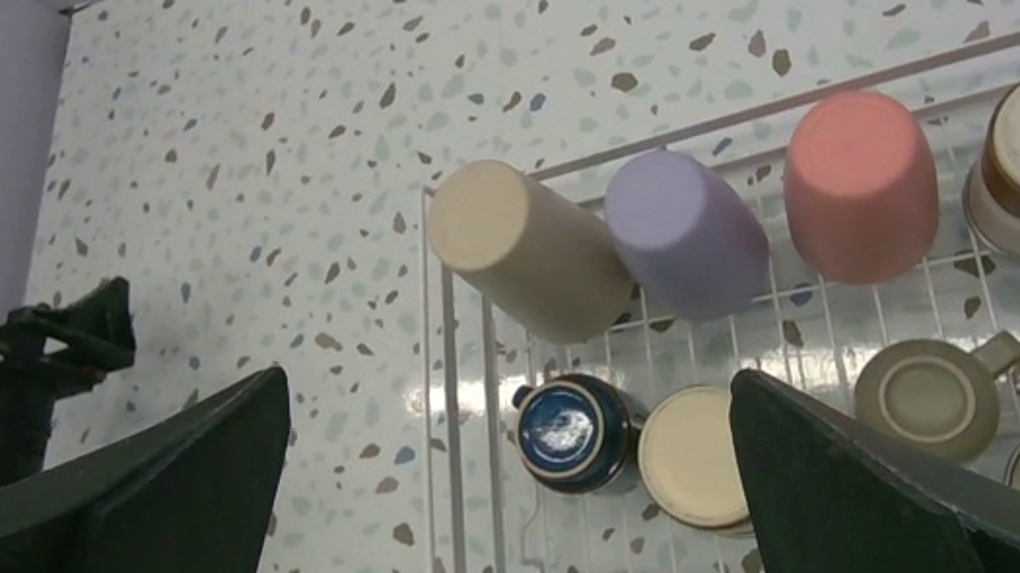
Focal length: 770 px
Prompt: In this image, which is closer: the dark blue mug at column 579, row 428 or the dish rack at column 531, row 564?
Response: dark blue mug

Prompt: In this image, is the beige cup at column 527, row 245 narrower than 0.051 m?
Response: No.

